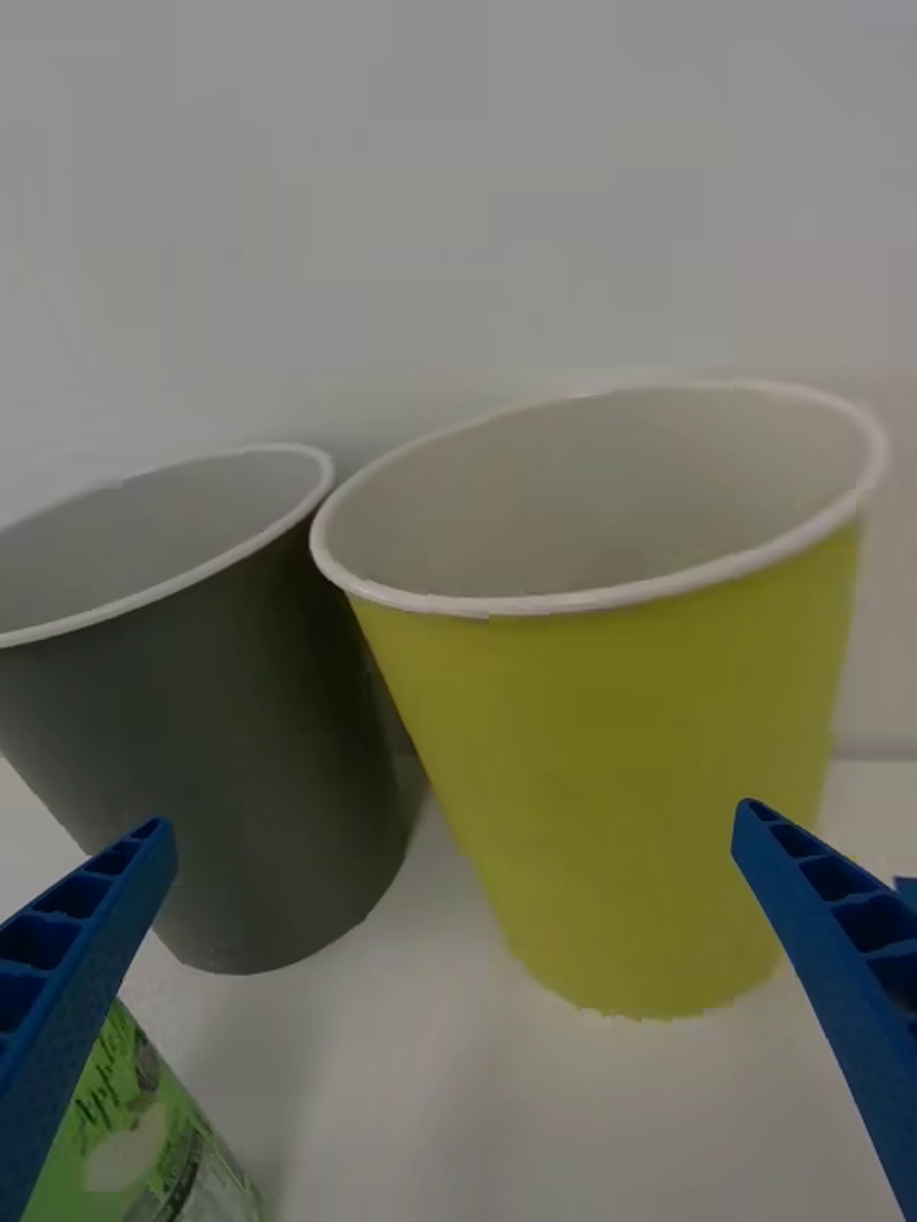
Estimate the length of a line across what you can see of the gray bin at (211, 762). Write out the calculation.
Real span ≈ 28.3 cm
Edge pixels: (130, 479), (270, 969)
Span in the image = √((270 − 130)² + (969 − 479)²) = 510 px
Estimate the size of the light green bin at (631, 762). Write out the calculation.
Real span ≈ 27.3 cm
Edge pixels: (512, 951), (620, 390)
Span in the image = √((620 − 512)² + (951 − 390)²) = 571 px
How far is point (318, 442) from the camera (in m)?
0.423
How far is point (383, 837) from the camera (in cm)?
41.6
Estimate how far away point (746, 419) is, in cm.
32.1
